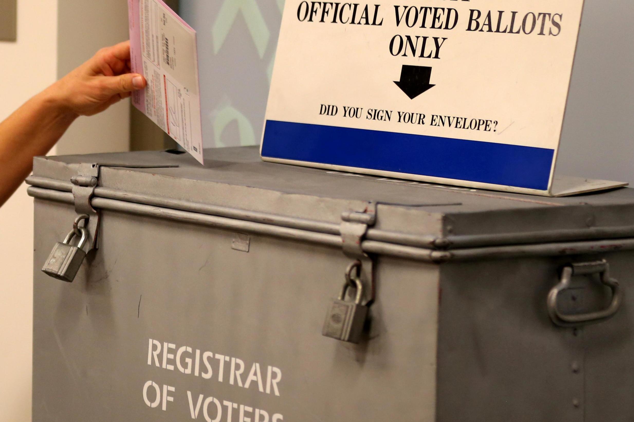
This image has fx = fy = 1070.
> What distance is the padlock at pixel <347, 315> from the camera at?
Around 0.984 meters.
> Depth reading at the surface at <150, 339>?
Around 1.183 meters.
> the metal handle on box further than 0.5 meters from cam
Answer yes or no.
Yes.
